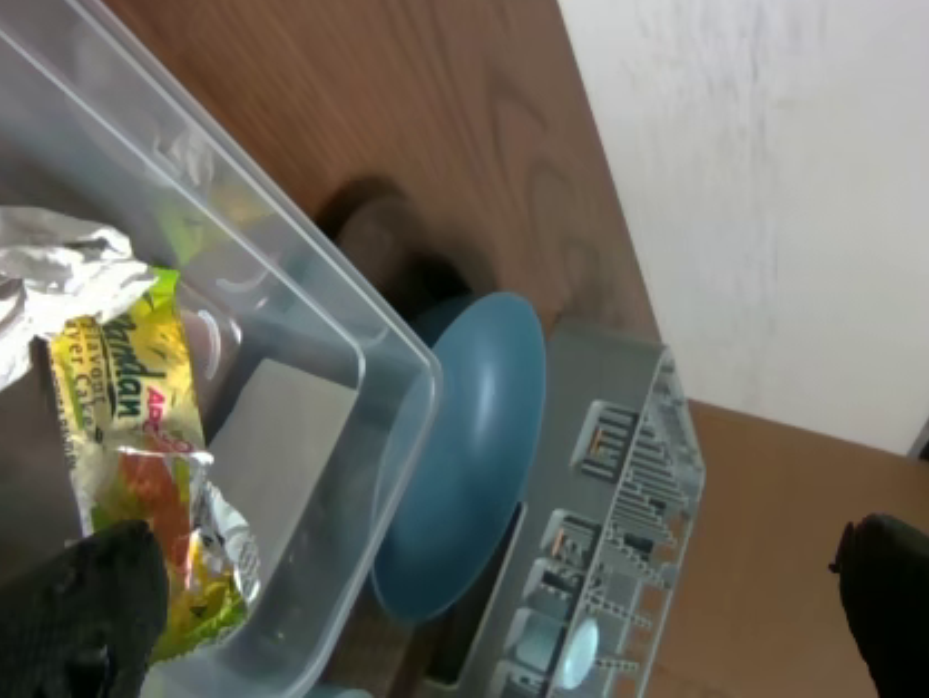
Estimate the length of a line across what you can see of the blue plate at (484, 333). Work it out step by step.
Actual size ≈ 19.6 cm
Edge pixels: (437, 612), (491, 295)
Size in pixels = √((491 - 437)² + (612 - 295)²) = 322 px
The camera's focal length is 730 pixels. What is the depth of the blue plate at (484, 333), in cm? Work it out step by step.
Distance = focal length · actual size / size in pixels = 730 · 19.6 / 322 = 44.4 cm
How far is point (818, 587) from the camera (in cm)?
105.4
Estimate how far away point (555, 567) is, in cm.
56.9
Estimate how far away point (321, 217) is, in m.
0.354
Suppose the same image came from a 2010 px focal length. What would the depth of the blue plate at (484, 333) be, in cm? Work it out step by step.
Distance = focal length · actual size / size in pixels = 2010 · 19.6 / 322 = 122.3 cm
